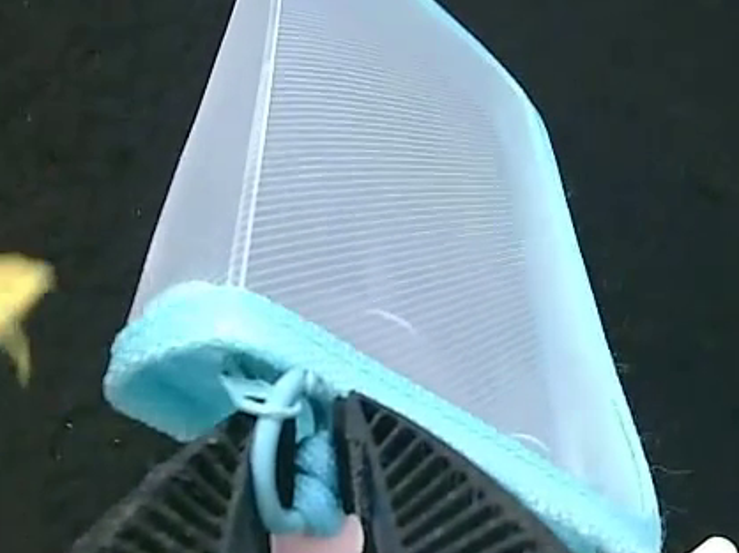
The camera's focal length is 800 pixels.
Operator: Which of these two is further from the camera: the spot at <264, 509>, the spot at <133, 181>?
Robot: Probably the spot at <133, 181>.
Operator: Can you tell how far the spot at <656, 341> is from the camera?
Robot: It's about 12.0 inches away.
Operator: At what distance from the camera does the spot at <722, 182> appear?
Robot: It's about 13.6 inches away.
